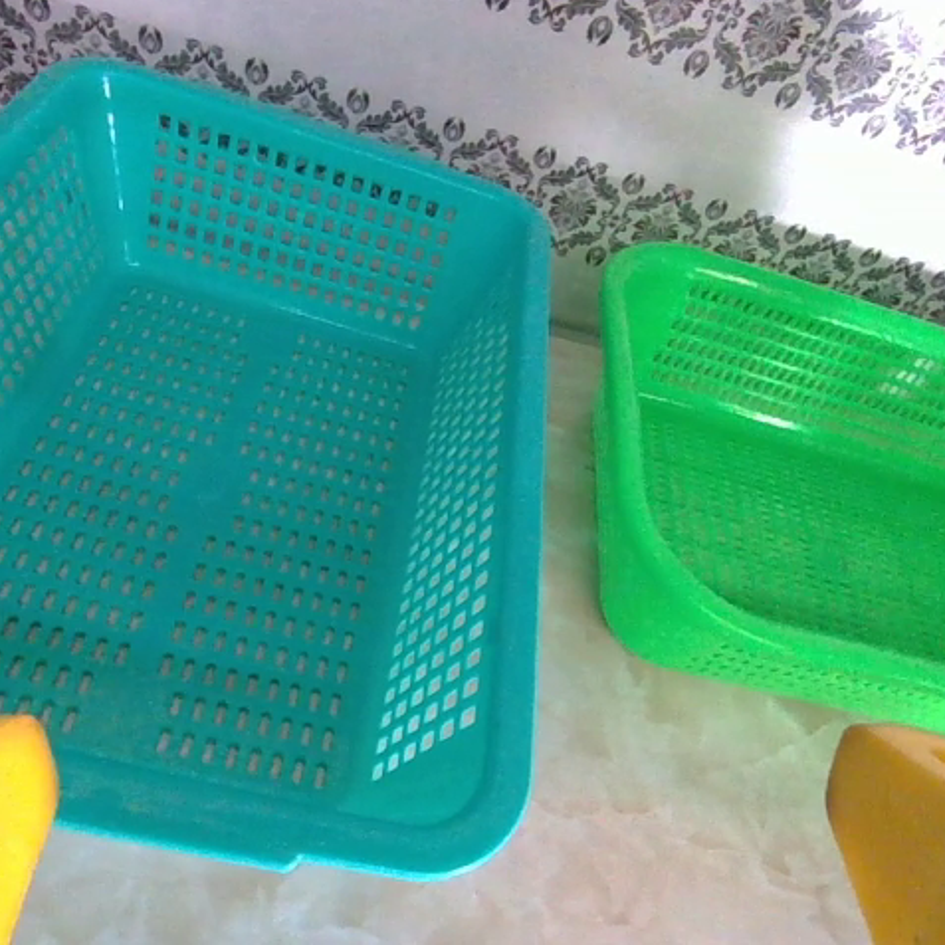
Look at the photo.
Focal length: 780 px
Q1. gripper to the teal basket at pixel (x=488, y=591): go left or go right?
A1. right

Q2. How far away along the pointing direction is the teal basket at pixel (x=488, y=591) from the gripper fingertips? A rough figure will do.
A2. ~16 centimetres

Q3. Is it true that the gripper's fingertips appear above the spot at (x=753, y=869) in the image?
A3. yes

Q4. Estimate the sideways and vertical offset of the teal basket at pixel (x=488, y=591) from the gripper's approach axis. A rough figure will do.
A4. 2 centimetres to the right, then 9 centimetres down

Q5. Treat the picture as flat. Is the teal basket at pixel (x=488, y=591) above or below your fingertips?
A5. above

